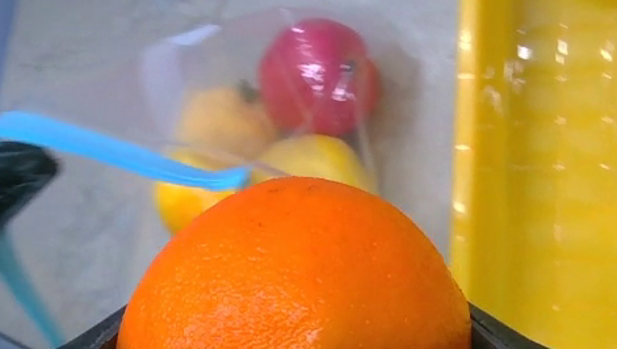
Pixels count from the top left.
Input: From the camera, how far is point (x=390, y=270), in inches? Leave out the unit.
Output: 3.9
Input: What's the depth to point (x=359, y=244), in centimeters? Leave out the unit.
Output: 10.2
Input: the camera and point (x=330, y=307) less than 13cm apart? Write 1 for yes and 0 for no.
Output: 1
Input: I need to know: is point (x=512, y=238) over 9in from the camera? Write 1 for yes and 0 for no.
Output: 1
